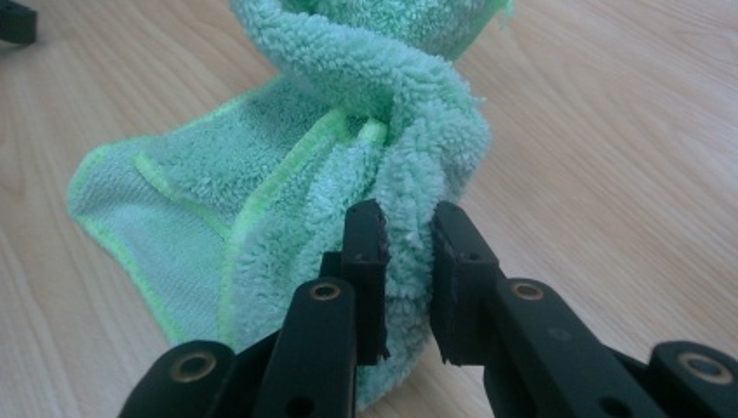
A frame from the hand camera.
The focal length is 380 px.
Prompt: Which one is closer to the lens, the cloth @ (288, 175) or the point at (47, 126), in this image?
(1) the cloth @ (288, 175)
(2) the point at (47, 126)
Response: 1

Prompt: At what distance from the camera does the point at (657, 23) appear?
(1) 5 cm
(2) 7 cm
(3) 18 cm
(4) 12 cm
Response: 3

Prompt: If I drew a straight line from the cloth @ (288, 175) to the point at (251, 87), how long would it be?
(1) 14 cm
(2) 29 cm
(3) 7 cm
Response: 3

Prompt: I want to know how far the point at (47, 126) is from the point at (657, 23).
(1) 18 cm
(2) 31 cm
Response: 2

